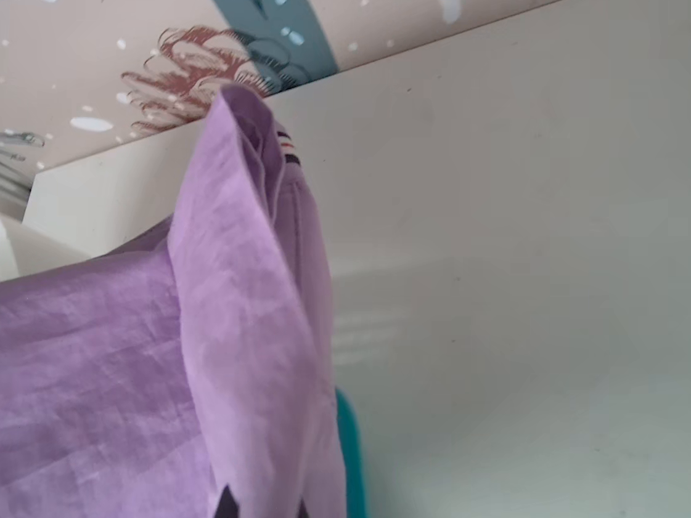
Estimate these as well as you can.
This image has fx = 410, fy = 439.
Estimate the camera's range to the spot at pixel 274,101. 47.2 cm
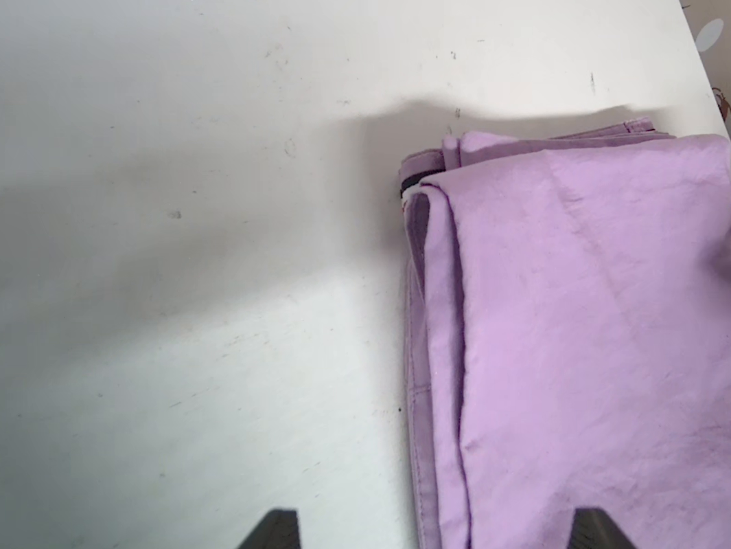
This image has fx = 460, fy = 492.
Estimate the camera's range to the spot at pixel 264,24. 22.4 cm
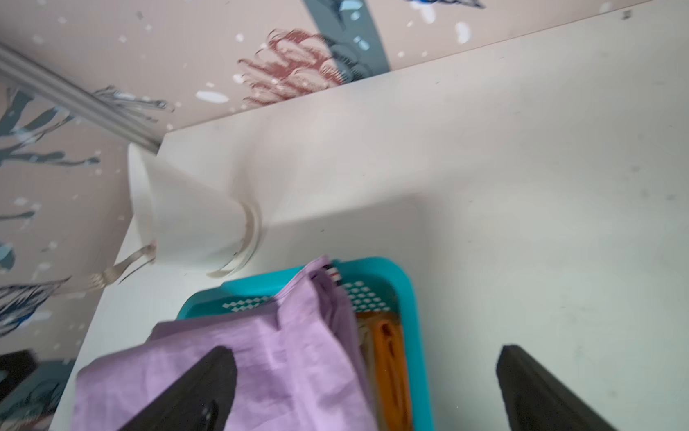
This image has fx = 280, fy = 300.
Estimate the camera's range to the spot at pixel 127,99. 61.2 cm
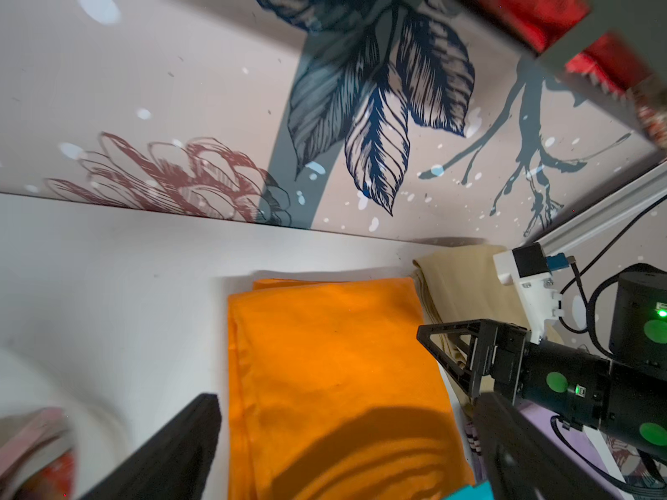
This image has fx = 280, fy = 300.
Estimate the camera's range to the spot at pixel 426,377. 35.6 cm
